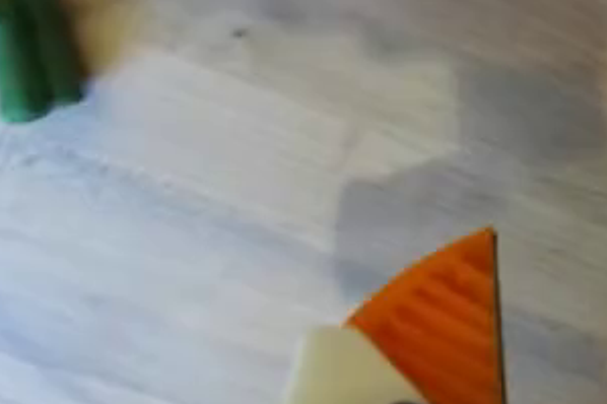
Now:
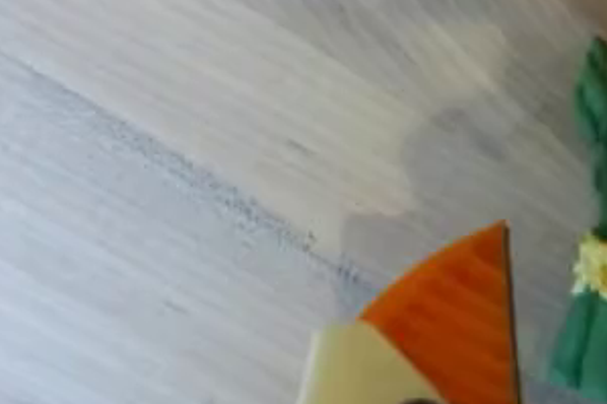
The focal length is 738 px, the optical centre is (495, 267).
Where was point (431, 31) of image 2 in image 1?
out of view
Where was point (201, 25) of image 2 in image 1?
out of view
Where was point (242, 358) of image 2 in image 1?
out of view
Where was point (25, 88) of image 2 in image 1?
out of view
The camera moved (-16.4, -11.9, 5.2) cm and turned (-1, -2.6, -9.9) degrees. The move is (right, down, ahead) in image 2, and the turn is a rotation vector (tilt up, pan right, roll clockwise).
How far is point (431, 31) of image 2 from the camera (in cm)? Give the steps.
Same point in image 1: out of view, so can't triangulate
Estimated depth ≈ 20.4 cm
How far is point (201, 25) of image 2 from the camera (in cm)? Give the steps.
Same point in image 1: out of view, so can't triangulate
Estimated depth ≈ 20.2 cm
